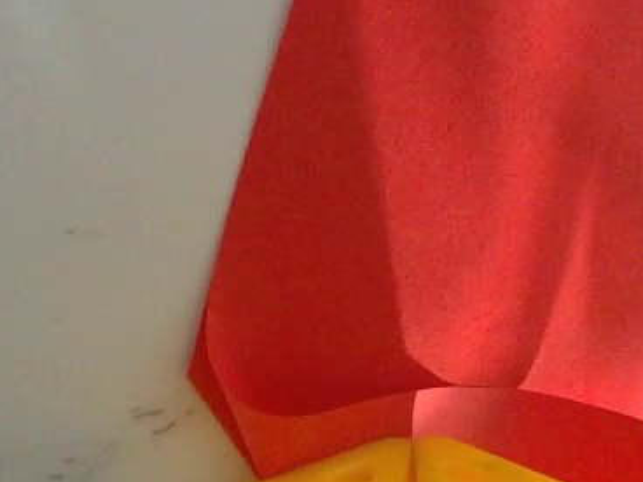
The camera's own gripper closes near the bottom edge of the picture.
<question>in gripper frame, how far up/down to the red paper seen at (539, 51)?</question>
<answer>up: 53 mm</answer>
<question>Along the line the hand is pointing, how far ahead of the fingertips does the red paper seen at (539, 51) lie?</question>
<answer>about 18 mm</answer>
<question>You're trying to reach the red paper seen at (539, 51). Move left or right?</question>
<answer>right</answer>
